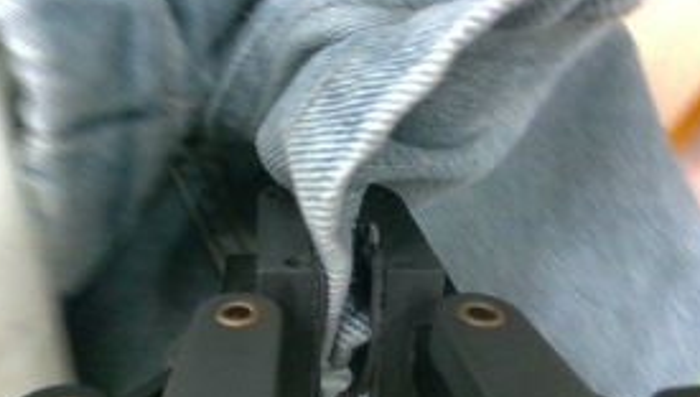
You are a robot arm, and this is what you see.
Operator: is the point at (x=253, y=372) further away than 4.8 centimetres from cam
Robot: Yes
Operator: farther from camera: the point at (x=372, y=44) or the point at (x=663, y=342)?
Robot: The point at (x=663, y=342)
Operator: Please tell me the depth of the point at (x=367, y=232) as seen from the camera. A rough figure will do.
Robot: About 9 centimetres
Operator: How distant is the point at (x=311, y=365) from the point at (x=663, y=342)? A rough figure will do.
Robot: About 11 centimetres
